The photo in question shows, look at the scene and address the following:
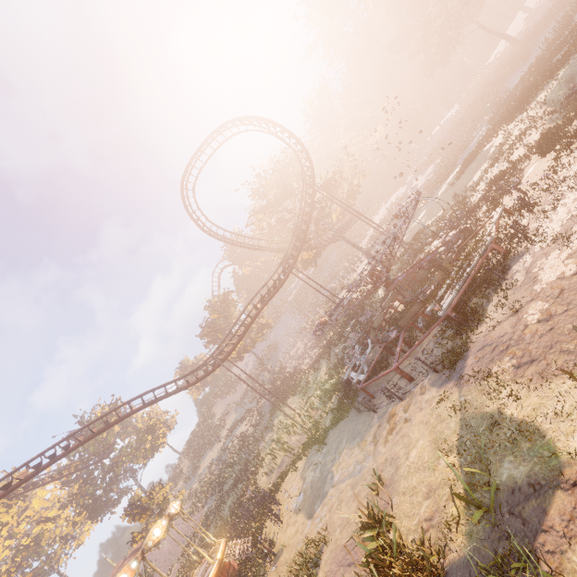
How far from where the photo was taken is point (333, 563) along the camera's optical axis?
896 cm

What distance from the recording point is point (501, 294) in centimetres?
981

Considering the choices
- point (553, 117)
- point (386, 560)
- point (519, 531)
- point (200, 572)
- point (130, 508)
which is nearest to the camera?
point (519, 531)

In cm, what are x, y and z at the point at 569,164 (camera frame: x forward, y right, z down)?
(1119, 1054, -468)

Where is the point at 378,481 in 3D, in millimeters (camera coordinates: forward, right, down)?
(8652, 2603, 5581)

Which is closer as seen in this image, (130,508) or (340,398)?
(340,398)

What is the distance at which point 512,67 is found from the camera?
43.1 metres

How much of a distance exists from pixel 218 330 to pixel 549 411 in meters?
42.5

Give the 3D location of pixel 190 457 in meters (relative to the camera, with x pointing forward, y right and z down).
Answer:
(55.49, -18.48, 31.56)

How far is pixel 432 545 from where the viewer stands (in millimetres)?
6247

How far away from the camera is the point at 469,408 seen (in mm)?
7786

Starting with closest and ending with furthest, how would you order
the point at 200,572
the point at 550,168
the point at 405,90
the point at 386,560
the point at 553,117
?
the point at 386,560, the point at 550,168, the point at 553,117, the point at 200,572, the point at 405,90

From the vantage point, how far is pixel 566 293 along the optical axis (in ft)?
23.7

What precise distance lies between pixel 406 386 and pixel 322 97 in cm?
6538

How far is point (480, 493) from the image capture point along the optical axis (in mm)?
5808

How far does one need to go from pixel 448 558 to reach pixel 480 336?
597 cm

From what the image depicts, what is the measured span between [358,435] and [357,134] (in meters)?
59.3

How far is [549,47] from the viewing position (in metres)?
27.5

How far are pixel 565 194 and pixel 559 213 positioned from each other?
3.63 ft

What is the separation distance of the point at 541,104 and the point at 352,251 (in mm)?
37759

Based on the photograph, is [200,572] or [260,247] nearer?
[200,572]

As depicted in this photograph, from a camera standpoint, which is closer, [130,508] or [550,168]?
[550,168]

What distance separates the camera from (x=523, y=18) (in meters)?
74.4
